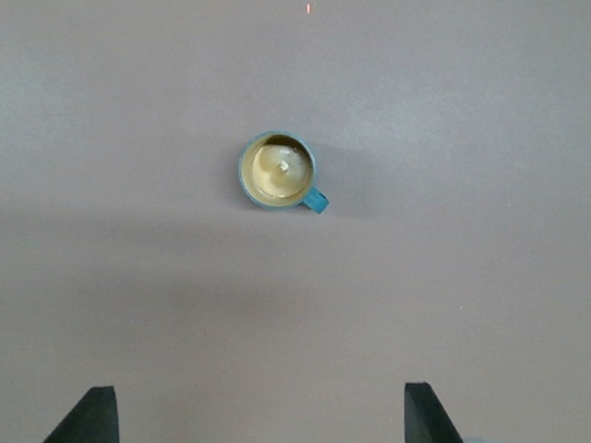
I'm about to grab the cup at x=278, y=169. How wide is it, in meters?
approx. 0.091 m
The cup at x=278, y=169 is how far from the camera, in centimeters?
approx. 59.6 cm
